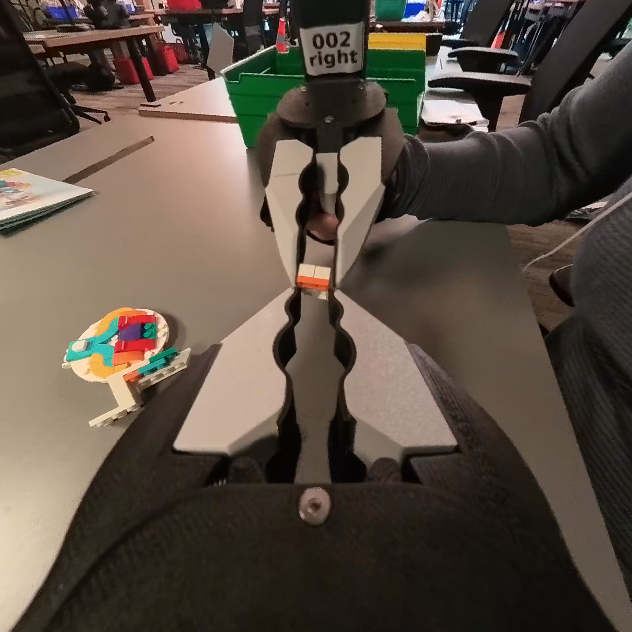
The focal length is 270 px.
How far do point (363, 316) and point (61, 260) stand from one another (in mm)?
333

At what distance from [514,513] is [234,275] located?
0.253m

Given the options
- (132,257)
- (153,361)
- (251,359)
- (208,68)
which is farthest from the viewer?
(208,68)

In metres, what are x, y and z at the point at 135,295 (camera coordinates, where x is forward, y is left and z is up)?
(0.247, 0.162, 0.018)

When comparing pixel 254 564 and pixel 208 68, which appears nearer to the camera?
pixel 254 564

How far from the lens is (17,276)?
0.267 meters

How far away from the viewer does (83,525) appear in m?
0.050

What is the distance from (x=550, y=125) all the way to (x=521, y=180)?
5.4cm

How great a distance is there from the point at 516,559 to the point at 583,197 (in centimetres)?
38.2

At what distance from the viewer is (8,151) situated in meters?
1.422

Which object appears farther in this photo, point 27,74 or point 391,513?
point 27,74

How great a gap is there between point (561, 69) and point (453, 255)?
959mm

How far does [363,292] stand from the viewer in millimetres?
246

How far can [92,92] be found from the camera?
3.943m

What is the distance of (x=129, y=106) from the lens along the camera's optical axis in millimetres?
3343

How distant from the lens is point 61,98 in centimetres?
154.8

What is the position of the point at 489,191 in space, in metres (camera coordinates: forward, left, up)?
(0.291, -0.184, 0.132)

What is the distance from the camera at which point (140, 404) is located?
0.577 ft

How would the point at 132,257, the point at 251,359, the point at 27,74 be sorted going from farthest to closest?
the point at 27,74, the point at 132,257, the point at 251,359

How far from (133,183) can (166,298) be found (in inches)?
10.63

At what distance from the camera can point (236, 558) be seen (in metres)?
0.043

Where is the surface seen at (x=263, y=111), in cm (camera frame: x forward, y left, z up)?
(42.7, 8.2, 31.6)

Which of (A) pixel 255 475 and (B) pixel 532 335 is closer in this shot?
(A) pixel 255 475
